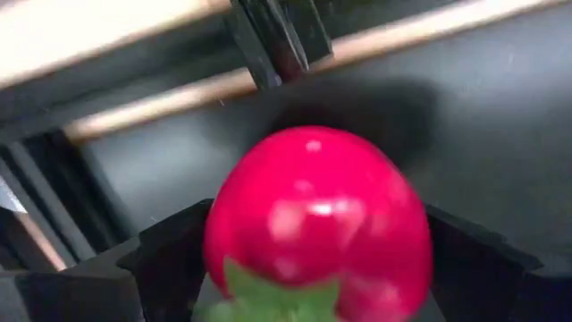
Prompt: Please say distance from gripper finger tip until the glossy round red tomato. I need it in m.
Response: Roughly 0.041 m.

